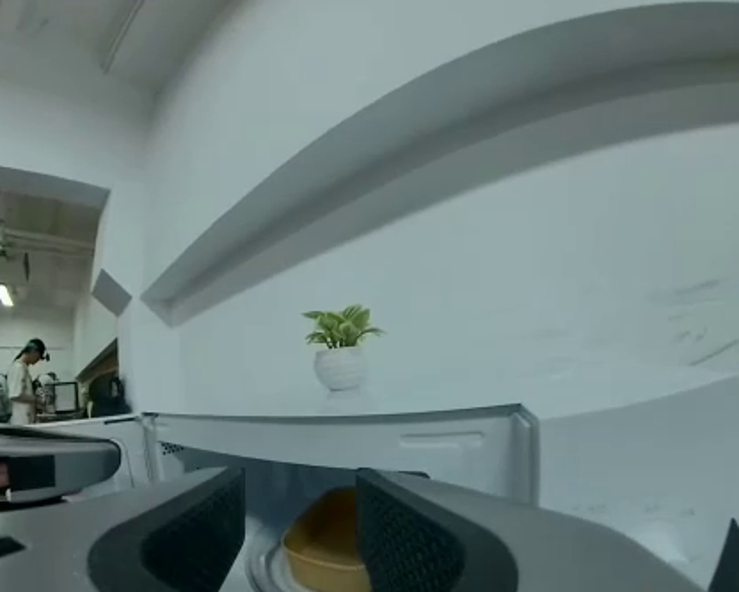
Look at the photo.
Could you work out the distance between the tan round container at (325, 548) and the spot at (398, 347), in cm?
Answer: 38.4 centimetres
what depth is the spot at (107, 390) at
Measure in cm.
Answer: 81.7 centimetres
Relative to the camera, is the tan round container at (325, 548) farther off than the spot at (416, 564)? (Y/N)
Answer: Y
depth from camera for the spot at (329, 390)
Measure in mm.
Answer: 277 millimetres
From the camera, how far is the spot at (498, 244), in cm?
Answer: 49.6 centimetres
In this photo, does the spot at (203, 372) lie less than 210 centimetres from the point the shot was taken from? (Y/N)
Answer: Y
